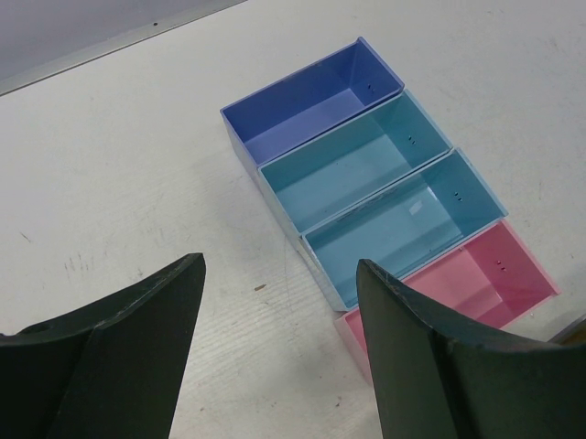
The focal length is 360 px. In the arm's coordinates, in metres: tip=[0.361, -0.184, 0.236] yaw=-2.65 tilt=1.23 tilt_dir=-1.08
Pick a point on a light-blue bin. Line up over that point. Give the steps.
Light-blue bin: at (407, 224)
Spot straight below the gripper: (285, 316)
Error right in the image: about 0.127 m
Error up in the image: about 0.095 m
Image right, in the arm's axes = (cos(yaw), sin(yaw)) = (cos(-2.65), sin(-2.65)) = (-0.882, -0.472)
Image up, in the arm's axes = (-sin(yaw), cos(yaw)) = (0.472, -0.882)
Move = error right * image right + error up * image up = 0.127 * (-0.882, -0.472) + 0.095 * (0.472, -0.882) = (-0.067, -0.144) m
Target = tip + move = (0.361, -0.184) + (-0.067, -0.144) = (0.294, -0.328) m
Distance to move = sqrt((-0.067)^2 + (-0.144)^2) = 0.159 m
Already lined up (within 0.02 m)? 0.159 >= 0.02, so no
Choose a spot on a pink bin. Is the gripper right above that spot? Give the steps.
Pink bin: at (489, 279)
Spot straight below the gripper: (285, 316)
Error right in the image: about 0.205 m
Error up in the image: about 0.038 m
Image right, in the arm's axes = (cos(yaw), sin(yaw)) = (cos(-2.65), sin(-2.65)) = (-0.882, -0.472)
Image up, in the arm's axes = (-sin(yaw), cos(yaw)) = (0.472, -0.882)
Move = error right * image right + error up * image up = 0.205 * (-0.882, -0.472) + 0.038 * (0.472, -0.882) = (-0.163, -0.130) m
Target = tip + move = (0.361, -0.184) + (-0.163, -0.130) = (0.198, -0.314) m
Distance to move = sqrt((-0.163)^2 + (-0.130)^2) = 0.208 m
Lined up (within 0.02 m)? 0.208 >= 0.02, so no
